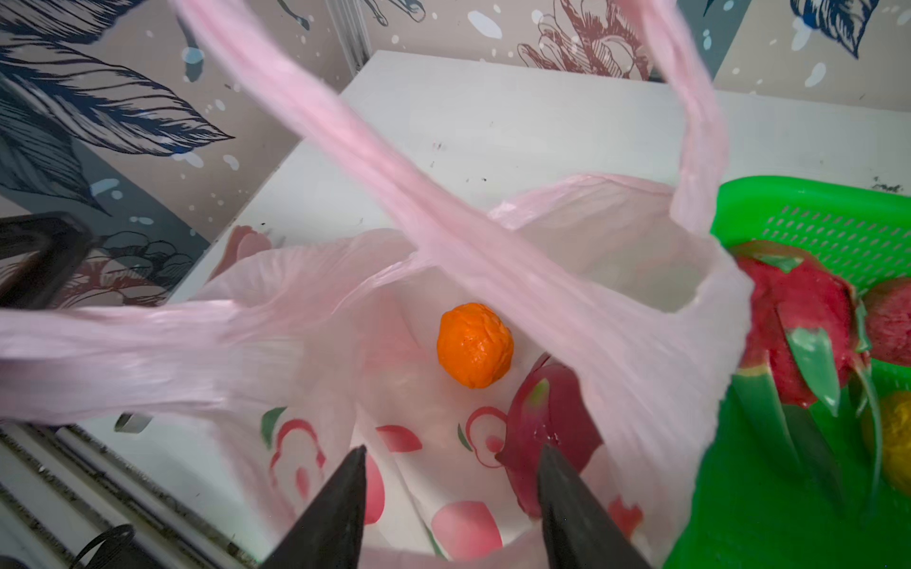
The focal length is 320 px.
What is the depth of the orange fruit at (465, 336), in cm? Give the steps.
Physical size: about 7.0 cm
Edge pixels: (445, 313), (501, 377)
Size in pixels = sqrt((501 - 445)^2 + (377 - 313)^2) = 85 px
Distance = focal length * physical size / size in pixels = 320 * 7.0 / 85 = 26.4 cm
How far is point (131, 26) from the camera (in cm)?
36.9
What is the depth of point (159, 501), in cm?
30.8
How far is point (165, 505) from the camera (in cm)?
30.5
